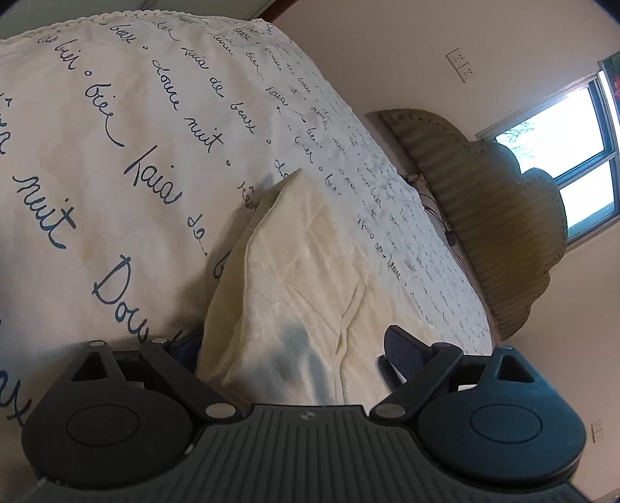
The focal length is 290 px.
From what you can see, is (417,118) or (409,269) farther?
(417,118)

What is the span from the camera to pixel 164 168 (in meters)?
0.16

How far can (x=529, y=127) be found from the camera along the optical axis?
3.967 feet

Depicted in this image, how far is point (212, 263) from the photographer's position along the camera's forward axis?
16.4cm

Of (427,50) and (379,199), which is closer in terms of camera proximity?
(379,199)

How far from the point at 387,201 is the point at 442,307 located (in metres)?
0.25

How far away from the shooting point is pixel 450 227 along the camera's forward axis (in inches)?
61.34

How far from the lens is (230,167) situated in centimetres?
20.6

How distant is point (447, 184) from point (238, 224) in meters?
1.61

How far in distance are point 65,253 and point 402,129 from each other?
1.61 meters

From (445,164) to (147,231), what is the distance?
1.64 m

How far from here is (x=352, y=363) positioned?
22.1 cm

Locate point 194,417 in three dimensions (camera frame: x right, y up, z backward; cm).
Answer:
(-2.8, -4.1, -6.0)

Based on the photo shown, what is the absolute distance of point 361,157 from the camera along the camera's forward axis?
51.8 centimetres

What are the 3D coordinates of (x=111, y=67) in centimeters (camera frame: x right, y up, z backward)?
(-14.3, 14.0, -13.8)

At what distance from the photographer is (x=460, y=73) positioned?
3.793ft

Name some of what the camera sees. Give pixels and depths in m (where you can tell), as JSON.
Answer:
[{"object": "white bedsheet", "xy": [116, 154], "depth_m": 0.132}, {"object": "padded olive headboard", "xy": [484, 216], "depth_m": 1.525}, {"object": "bright window", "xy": [561, 131]}]

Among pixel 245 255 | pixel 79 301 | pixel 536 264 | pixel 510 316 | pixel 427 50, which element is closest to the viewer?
pixel 79 301
